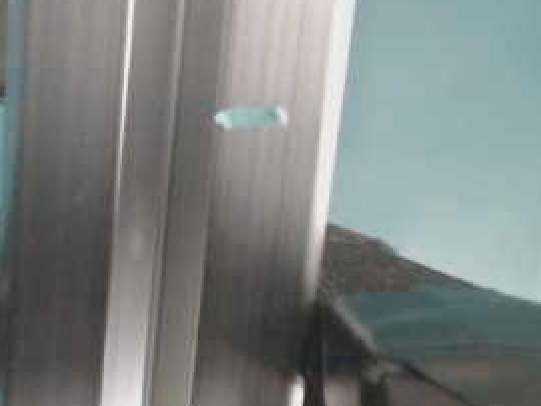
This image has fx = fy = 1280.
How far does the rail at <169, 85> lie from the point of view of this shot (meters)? about 0.115m
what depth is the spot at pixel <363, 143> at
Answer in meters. about 0.480m
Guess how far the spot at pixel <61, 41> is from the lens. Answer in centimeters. about 11.1cm
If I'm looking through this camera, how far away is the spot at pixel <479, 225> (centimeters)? about 49.4cm
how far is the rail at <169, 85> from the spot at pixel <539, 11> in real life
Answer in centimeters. about 37.6cm
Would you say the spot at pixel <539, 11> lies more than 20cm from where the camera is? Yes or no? yes
